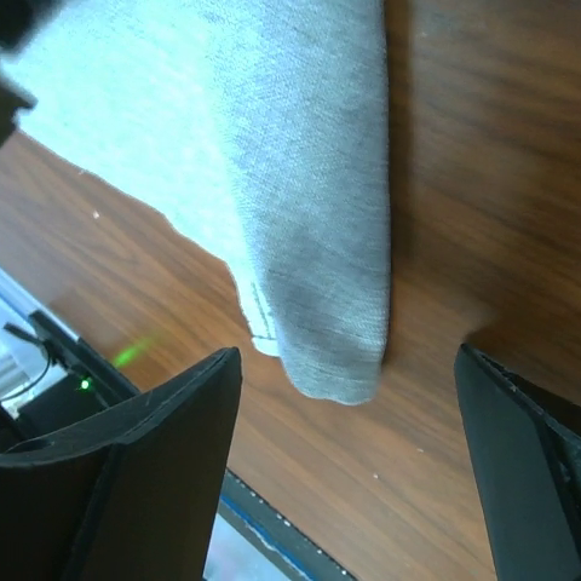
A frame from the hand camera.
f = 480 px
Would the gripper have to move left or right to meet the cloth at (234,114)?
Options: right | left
left
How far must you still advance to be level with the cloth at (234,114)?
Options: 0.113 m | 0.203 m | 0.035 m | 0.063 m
0.035 m
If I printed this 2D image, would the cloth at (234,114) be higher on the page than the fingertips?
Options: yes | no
yes
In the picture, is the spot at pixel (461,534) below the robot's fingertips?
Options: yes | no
yes
